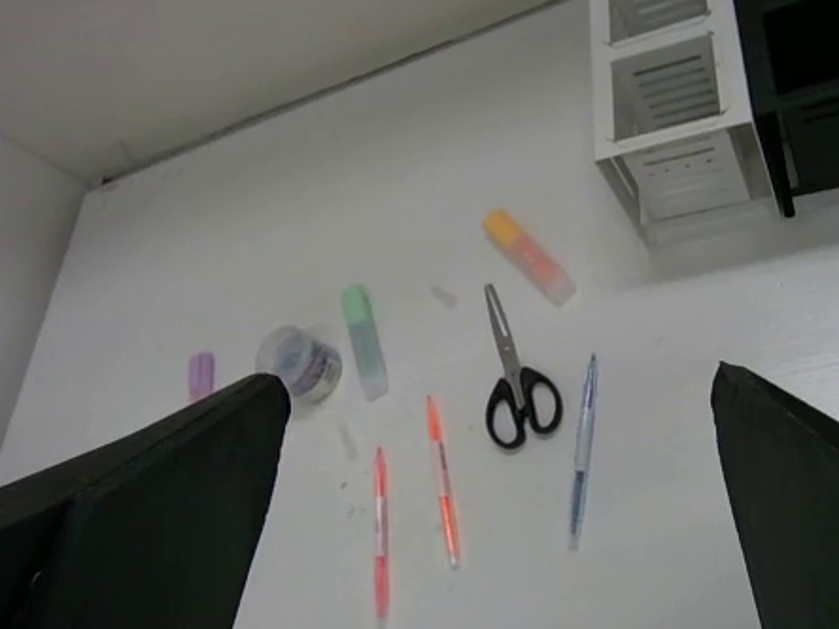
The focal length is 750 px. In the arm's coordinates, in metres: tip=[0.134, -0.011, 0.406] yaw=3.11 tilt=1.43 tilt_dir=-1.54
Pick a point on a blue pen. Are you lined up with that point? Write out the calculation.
Blue pen: pixel (592, 371)
Spot straight below the gripper: (799, 620)
Error right in the image ~ -0.121 m
Error up in the image ~ 0.190 m
Image right, in the arm's axes = (cos(yaw), sin(yaw)) = (cos(3.11), sin(3.11)) = (-1.000, 0.032)
Image up, in the arm's axes = (-sin(yaw), cos(yaw)) = (-0.032, -1.000)
Move = error right * image right + error up * image up = -0.121 * (-1.000, 0.032) + 0.190 * (-0.032, -1.000) = (0.115, -0.194) m
Target = tip + move = (0.134, -0.011) + (0.115, -0.194) = (0.249, -0.205) m
Length of the move = sqrt(0.115**2 + (-0.194)**2) = 0.226 m
Lined up (within 0.02 m)? 0.226 >= 0.02, so no
